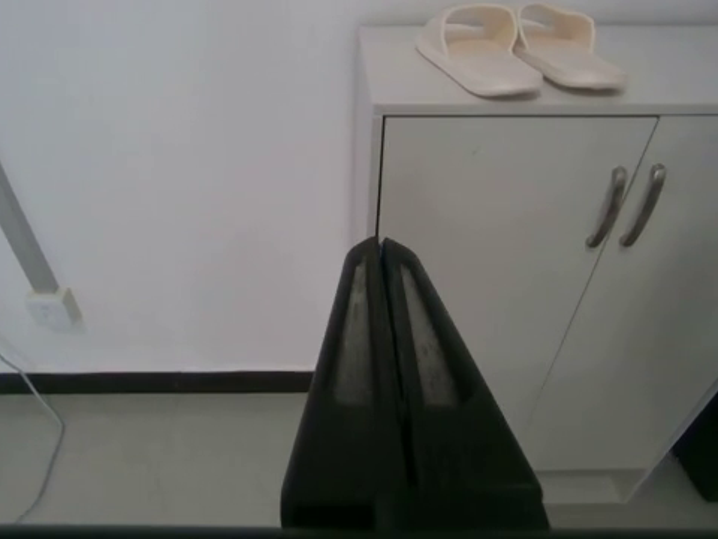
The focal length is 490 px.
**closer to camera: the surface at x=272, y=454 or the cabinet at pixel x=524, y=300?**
the cabinet at pixel x=524, y=300

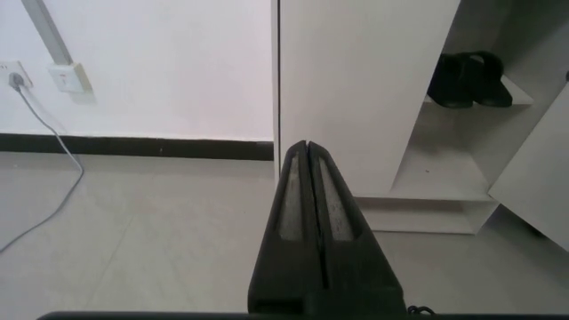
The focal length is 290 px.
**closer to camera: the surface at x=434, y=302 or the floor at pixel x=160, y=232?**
the surface at x=434, y=302

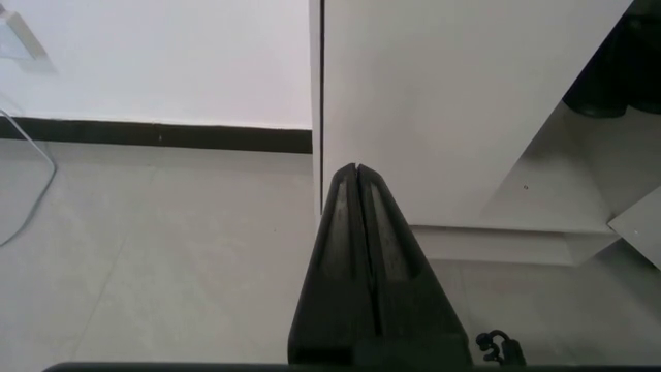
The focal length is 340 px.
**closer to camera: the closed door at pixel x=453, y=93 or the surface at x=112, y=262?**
the closed door at pixel x=453, y=93

